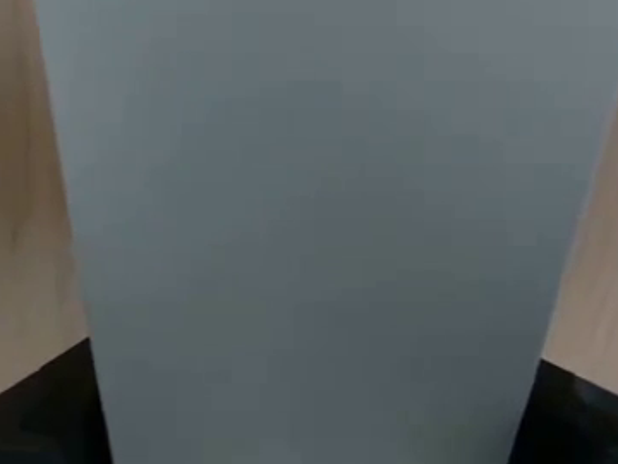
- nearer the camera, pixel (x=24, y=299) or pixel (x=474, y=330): Pixel (x=474, y=330)
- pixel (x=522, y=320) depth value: 6.7 centimeters
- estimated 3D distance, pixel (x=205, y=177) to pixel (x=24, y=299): 7.5 centimeters
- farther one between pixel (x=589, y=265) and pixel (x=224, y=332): Pixel (x=589, y=265)
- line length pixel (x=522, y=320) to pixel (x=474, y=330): 0.5 centimeters
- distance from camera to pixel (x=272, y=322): 6.3 centimeters
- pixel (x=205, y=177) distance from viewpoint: 5.6 centimeters
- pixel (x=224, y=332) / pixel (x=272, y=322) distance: 0.6 centimeters
